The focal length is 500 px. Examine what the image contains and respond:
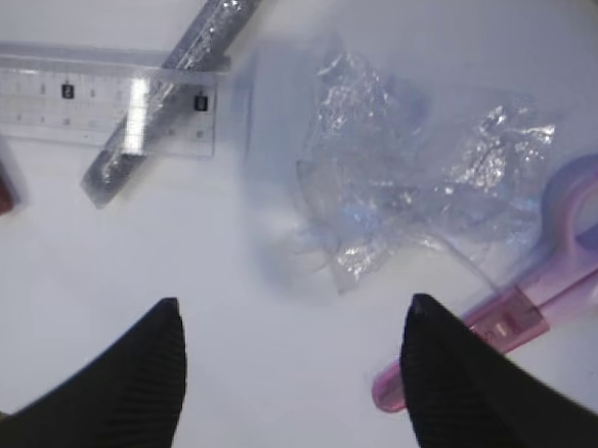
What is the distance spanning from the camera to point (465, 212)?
17.8 cm

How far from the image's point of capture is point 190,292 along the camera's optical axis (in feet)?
0.683

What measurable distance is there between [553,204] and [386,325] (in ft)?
0.241

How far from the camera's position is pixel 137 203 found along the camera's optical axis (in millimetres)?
203

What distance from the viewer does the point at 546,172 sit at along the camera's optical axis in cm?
17.0

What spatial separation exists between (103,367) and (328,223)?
11.5cm

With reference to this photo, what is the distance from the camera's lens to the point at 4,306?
0.228 meters

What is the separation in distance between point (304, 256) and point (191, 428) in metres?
0.096

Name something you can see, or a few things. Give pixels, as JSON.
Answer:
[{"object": "crumpled clear plastic sheet", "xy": [406, 182]}]

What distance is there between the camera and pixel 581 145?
0.166 m

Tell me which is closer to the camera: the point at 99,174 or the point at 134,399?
the point at 134,399

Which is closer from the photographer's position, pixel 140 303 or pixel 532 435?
pixel 532 435

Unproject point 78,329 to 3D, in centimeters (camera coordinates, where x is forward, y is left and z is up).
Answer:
(22.4, 9.7, -4.6)

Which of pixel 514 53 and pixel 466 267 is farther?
pixel 466 267

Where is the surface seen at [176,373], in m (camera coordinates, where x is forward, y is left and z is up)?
(0.110, 0.026, -0.032)

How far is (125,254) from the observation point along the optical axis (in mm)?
210

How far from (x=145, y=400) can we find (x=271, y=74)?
124 millimetres

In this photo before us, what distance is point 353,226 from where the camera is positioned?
0.616 feet
